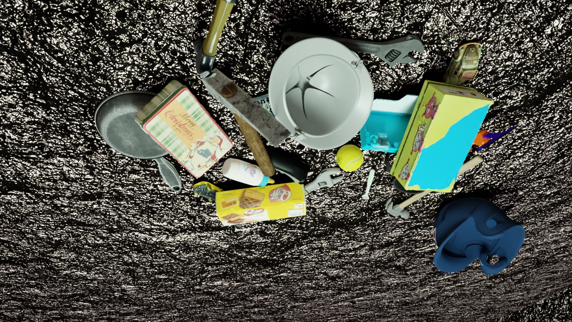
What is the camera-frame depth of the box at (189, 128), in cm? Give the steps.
Edge pixels: (153, 97), (216, 162)
Actual size across the view ≈ 18.4 cm
Size in the image = √((216 - 153)² + (162 - 97)²) = 91 px
Focal length ≈ 410 px
Distance = focal length · actual size / size in the image = 410 · 18.4 / 91 = 82.9 cm
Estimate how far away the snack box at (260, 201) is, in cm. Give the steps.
Edge pixels: (216, 209), (304, 198)
Actual size across the view ≈ 23.8 cm
Size in the image = √((304 - 216)² + (209 - 198)²) = 89 px
Distance = focal length · actual size / size in the image = 410 · 23.8 / 89 = 109.6 cm
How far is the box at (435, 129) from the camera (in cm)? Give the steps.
Edge pixels: (459, 85), (417, 190)
Actual size across the view ≈ 23.5 cm
Size in the image = √((459 - 417)² + (190 - 85)²) = 113 px
Distance = focal length · actual size / size in the image = 410 · 23.5 / 113 = 85.3 cm
